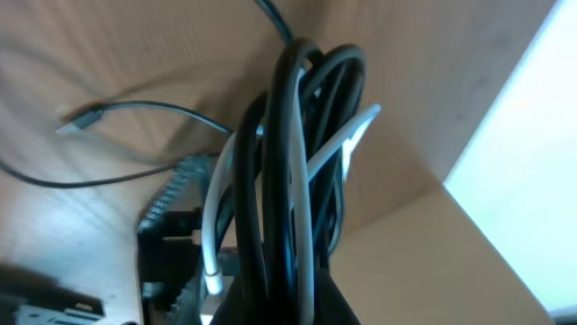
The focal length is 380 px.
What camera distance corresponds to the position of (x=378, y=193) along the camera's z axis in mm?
795

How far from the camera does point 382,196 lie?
0.820m

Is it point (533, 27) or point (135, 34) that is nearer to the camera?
point (135, 34)

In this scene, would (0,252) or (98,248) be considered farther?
(98,248)

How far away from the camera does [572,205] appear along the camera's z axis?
1.994 feet

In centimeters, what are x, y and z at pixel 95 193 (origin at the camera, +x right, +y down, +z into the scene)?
(-18.7, 3.0, 36.3)

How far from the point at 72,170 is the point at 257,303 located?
31.3 cm

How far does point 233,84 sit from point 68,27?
137 mm

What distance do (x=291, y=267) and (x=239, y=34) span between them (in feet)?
0.812

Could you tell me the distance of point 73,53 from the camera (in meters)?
0.238

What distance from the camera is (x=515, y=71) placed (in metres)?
0.587

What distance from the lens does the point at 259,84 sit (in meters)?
0.346

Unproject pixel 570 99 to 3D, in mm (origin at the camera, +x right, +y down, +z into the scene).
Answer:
(393, -88, 526)

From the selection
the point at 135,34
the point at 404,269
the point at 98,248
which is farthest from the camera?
the point at 404,269

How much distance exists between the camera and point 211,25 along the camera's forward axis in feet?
0.886

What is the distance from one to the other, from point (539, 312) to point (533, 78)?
1.742 ft

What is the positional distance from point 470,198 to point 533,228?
0.159 meters

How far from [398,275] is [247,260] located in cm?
88.9

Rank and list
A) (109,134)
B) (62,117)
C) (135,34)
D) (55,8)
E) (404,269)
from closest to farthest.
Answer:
(55,8), (135,34), (62,117), (109,134), (404,269)

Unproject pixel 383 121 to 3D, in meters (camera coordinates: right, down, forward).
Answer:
(0.132, -0.057, 0.529)

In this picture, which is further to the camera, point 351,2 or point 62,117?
point 351,2

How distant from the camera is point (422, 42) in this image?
0.415 m

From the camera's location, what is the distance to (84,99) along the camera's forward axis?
27.0 cm
